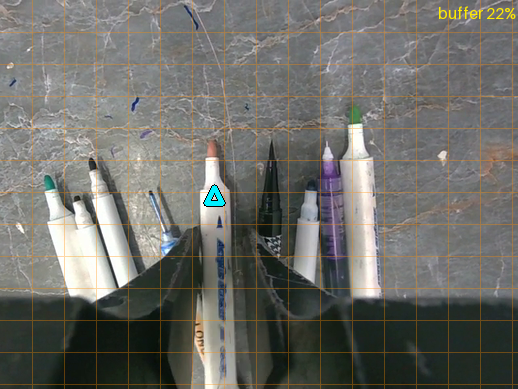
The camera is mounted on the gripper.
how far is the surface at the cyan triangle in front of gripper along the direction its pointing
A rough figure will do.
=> about 0.01 meters
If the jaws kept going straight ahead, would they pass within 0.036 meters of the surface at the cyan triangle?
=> yes
